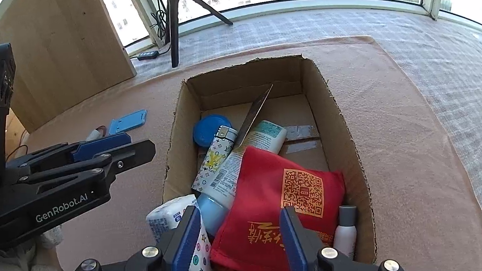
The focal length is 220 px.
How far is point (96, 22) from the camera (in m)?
0.324
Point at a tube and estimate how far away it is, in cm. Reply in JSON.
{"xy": [235, 171], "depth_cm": 21.3}
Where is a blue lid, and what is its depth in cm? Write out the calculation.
Pixel: (208, 130)
Edge pixels: (195, 142), (223, 115)
Apparent size = sqrt((223 - 195)**2 + (142 - 115)**2) = 39 px
Real size ~ 5.0 cm
Depth = focal length * real size / apparent size = 220 * 5.0 / 39 = 28.2 cm
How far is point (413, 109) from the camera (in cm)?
23.8
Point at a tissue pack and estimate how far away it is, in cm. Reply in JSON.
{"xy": [170, 213], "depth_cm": 14.1}
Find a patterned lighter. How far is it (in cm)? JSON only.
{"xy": [215, 158], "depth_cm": 23.8}
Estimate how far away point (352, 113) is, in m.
0.259
